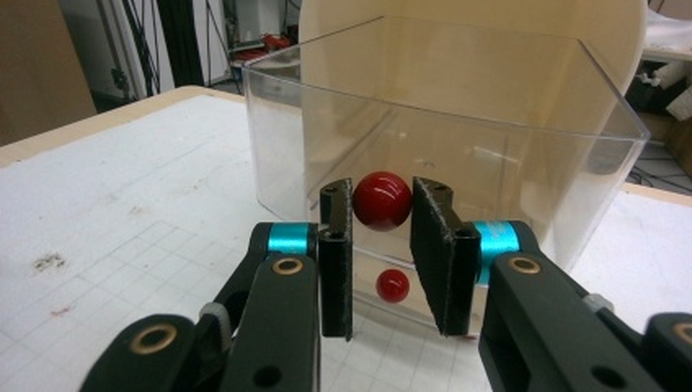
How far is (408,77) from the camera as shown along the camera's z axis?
0.964ft

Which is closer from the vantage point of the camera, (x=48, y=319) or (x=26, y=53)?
(x=48, y=319)

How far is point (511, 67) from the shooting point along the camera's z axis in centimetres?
26.5

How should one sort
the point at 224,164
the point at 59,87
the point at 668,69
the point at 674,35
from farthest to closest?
the point at 668,69, the point at 59,87, the point at 674,35, the point at 224,164

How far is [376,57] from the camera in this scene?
263 millimetres

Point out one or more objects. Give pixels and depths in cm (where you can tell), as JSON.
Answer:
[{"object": "clear drawer", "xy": [523, 147]}, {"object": "smaller red knob", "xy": [392, 286], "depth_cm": 17.8}]

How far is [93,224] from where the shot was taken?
11.61 inches

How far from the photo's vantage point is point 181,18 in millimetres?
1162

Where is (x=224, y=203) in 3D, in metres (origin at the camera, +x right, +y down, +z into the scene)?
(-0.112, 0.007, 0.327)

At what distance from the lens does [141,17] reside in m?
1.087

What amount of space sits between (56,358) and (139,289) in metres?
0.055

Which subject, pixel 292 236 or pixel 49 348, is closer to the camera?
pixel 292 236

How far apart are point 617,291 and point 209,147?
16.38 inches

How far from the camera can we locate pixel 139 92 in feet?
5.920

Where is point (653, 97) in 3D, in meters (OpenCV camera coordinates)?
(1.674, -0.534, 1.913)

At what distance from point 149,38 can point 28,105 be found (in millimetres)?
783

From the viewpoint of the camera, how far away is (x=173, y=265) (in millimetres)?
260

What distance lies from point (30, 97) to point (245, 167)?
64.37 inches
